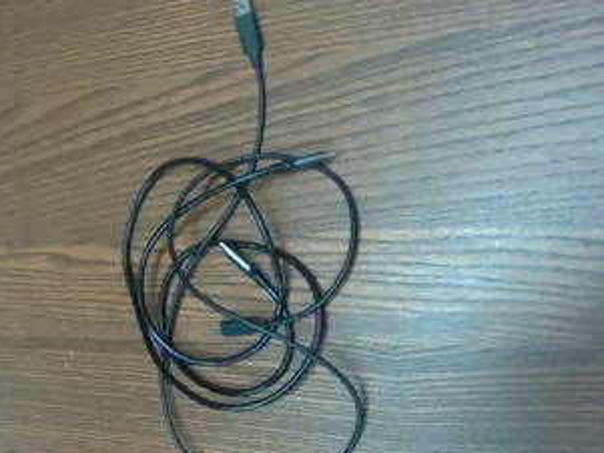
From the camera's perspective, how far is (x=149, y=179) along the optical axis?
475 millimetres

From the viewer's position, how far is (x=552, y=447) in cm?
37.6

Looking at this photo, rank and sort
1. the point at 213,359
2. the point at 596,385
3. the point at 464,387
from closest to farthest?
the point at 596,385 < the point at 464,387 < the point at 213,359

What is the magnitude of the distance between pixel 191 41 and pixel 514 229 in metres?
0.258

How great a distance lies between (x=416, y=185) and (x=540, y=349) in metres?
0.122

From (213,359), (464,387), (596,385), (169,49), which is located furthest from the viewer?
(169,49)

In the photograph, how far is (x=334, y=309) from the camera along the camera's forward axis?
0.424 m

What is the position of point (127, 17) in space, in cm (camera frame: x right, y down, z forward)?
(-13.2, -15.8, 49.2)

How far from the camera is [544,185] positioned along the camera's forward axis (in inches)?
15.21

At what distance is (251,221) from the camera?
1.468 feet

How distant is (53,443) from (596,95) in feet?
1.483

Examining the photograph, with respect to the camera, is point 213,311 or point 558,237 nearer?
point 558,237

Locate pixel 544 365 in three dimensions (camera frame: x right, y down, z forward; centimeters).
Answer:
(14.0, 8.1, 38.0)

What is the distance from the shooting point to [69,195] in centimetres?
50.1

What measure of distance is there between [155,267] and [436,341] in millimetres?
205

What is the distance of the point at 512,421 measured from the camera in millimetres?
384

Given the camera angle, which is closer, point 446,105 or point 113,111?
point 446,105

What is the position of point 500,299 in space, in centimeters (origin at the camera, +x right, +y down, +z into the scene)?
(11.7, 4.4, 39.0)

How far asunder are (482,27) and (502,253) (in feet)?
0.450

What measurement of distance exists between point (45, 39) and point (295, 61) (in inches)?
8.59

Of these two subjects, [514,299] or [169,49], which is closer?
[514,299]

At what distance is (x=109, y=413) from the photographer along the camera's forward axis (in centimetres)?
47.7

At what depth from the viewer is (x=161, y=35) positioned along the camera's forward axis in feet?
1.575
